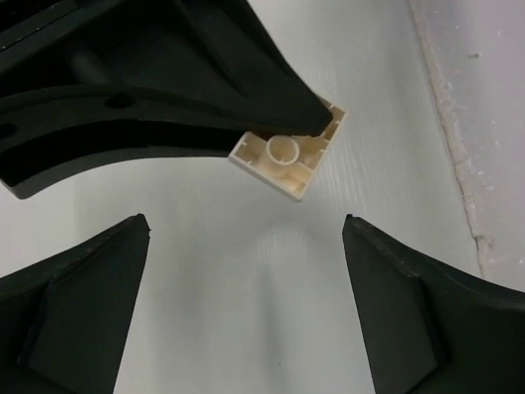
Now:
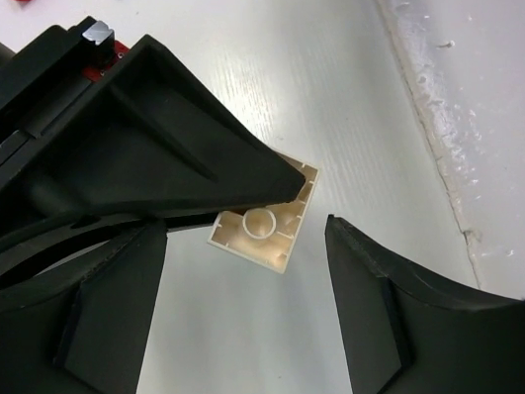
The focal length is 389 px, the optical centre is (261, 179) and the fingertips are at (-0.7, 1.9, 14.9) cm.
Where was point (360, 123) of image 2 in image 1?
[382, 121]
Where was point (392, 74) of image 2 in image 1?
[417, 77]
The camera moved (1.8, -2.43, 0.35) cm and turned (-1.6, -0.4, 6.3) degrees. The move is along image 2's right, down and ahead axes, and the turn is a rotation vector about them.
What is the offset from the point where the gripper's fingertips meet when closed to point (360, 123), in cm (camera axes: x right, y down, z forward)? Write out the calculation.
In image 1: (382, 121)
Lens distortion: small
With the camera's turn undone = (382, 121) rotated by (1.6, 0.4, -6.3) degrees = (378, 97)
Shift in y = 97 - 123 = -26 px
Pixels from centre = 97 - 179 = -82 px
Depth = (focal length · move down - pixels from centre · move ahead) / shift = (389 · (-2.43) - (-82) · 0.35) / (-26) = (-945.27 - (-28.7)) / (-26) = -916.57 / (-26) = 35.3 cm
Right of the camera = (x - centre x) · depth / focal length = (360 - 261) · 35.3 / 389 = 9.0 cm
Down from the camera = (y - centre y) · depth / focal length = (123 - 179) · 35.3 / 389 = -5.1 cm
From the fingertips = (right, down, depth) - fingertips = (9.0, -5.1, 35.3) - (-0.7, 1.9, 14.9) = (9.7, -7.0, 20.4) cm
Between the fingers? no
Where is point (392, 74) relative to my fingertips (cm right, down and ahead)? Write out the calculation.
In image 1: (417, 77)
Lens distortion: small
With the camera's turn undone = (417, 77) rotated by (1.6, 0.4, -6.3) degrees = (409, 48)
Shift in y = 48 - 74 = -26 px
Pixels from centre = 48 - 179 = -131 px
Depth = (focal length · move down - pixels from centre · move ahead) / shift = (389 · (-2.43) - (-131) · 0.35) / (-26) = (-945.27 - (-45.85)) / (-26) = -899.42 / (-26) = 34.6 cm
Right of the camera = (x - centre x) · depth / focal length = (392 - 261) · 34.6 / 389 = 11.7 cm
Down from the camera = (y - centre y) · depth / focal length = (74 - 179) · 34.6 / 389 = -9.3 cm
From the fingertips = (right, down, depth) - fingertips = (11.7, -9.3, 34.6) - (-0.7, 1.9, 14.9) = (12.4, -11.2, 19.7) cm
Between the fingers? no
